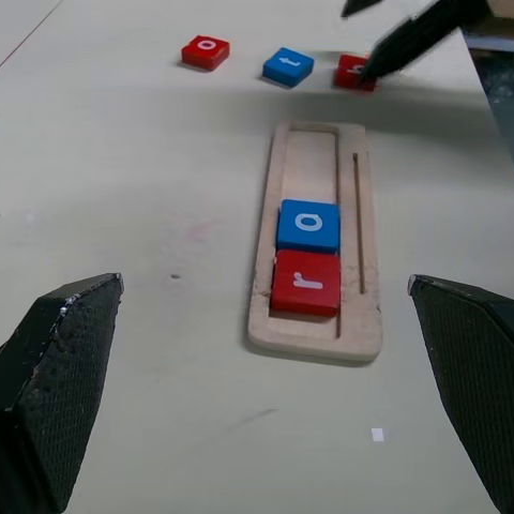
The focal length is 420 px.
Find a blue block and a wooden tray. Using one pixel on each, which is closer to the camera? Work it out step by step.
Blue block: pixel (307, 224), depth ≈ 21.5 cm
Wooden tray: pixel (319, 160), depth ≈ 25.8 cm
Compare the depths: 21.5 < 25.8
Closer to the camera: blue block
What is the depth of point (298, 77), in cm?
31.5
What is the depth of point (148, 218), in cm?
23.1
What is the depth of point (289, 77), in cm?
31.4
